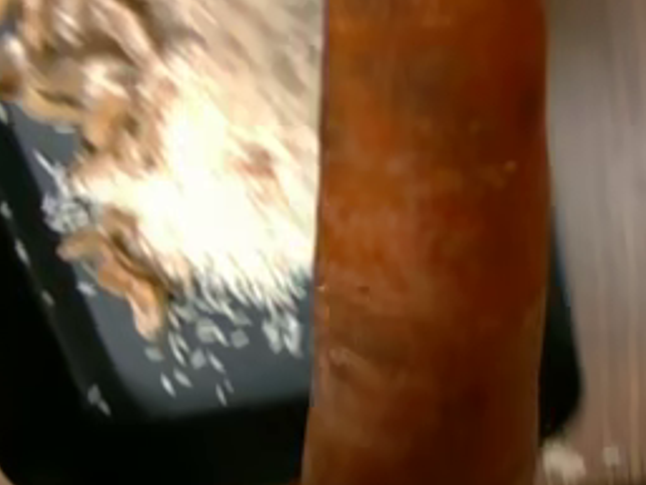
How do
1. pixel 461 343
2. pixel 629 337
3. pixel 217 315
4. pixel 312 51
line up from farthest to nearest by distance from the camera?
pixel 217 315 → pixel 629 337 → pixel 312 51 → pixel 461 343

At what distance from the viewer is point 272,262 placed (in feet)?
0.87

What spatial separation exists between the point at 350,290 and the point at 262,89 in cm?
16.8

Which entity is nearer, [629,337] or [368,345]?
[368,345]

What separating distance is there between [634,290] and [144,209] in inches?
6.17

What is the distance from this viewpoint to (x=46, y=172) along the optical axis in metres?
0.27

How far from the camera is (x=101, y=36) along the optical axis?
241mm

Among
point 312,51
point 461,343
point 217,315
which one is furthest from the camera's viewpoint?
point 217,315

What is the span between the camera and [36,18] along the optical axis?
0.25 metres

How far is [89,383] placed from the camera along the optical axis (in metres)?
0.30

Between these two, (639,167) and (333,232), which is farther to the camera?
(639,167)

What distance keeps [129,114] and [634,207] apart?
0.504ft

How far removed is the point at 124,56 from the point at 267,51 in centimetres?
4.1

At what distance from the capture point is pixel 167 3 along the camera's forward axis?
235mm

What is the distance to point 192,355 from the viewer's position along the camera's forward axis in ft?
0.94

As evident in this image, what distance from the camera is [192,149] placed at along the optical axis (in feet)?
0.82

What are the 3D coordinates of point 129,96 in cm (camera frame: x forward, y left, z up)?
(24.6, 5.5, 4.2)

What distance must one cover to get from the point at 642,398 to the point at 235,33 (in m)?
0.17

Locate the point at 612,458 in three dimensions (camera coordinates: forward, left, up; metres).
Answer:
(0.276, -0.102, -0.076)

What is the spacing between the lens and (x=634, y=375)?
262 millimetres

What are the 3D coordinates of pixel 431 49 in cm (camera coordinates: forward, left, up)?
(7.8, -1.1, 1.9)

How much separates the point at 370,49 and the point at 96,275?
21.3cm

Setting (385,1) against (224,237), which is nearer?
(385,1)
